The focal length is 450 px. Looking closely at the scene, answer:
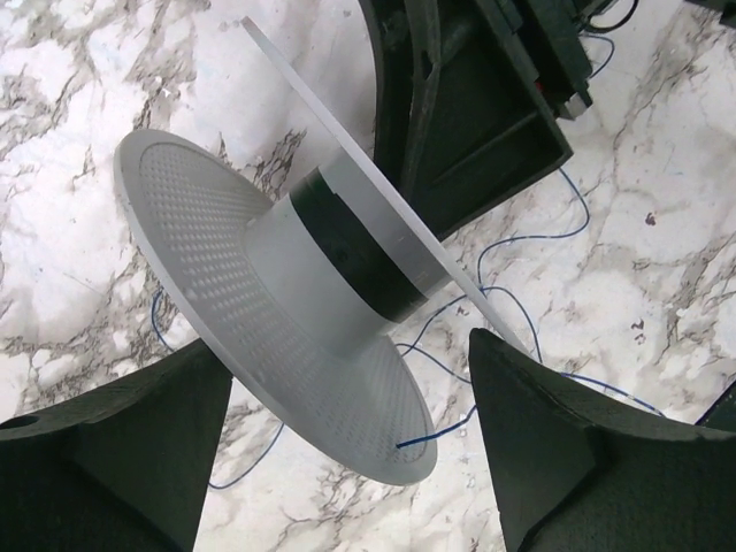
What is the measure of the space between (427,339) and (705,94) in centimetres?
26.2

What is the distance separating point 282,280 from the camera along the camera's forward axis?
0.504 ft

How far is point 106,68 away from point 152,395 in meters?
0.298

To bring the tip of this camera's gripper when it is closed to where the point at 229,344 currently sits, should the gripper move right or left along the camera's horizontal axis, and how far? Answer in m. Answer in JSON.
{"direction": "left", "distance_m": 0.029}

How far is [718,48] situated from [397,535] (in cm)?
43.2

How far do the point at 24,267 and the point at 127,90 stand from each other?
147 mm

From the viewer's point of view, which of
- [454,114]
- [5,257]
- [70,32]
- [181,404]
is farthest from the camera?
[5,257]

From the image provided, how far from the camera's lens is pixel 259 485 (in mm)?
355

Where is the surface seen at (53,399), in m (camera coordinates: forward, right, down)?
(0.338, -0.242, 0.090)

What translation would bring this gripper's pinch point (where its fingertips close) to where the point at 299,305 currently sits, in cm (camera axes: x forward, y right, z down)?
(0.5, -1.8, -1.1)

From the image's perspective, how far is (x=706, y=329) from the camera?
34.3 centimetres

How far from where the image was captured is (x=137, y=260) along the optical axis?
1.057 ft

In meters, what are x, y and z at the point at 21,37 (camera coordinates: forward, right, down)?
(0.295, -0.231, -0.161)

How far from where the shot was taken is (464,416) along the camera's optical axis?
35.0 cm

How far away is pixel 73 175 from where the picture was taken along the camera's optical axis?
31.1 cm

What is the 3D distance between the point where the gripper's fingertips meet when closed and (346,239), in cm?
3.4

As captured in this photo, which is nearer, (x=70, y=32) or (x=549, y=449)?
(x=549, y=449)

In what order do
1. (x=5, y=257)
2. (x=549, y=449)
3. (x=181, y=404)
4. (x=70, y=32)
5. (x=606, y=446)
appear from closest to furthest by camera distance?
(x=606, y=446) → (x=549, y=449) → (x=181, y=404) → (x=70, y=32) → (x=5, y=257)

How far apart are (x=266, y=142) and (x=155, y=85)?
3.24 inches

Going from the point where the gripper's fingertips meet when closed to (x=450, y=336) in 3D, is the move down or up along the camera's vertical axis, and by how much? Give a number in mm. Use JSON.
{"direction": "down", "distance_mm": 22}

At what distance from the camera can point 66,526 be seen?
6.7cm

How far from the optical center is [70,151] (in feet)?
1.010

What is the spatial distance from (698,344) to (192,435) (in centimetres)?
37.9

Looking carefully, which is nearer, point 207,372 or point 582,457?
point 582,457

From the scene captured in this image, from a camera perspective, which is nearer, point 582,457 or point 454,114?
point 582,457

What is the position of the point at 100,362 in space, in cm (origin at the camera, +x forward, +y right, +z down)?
(33.4, -20.3, 6.1)

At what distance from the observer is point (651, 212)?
32.6cm
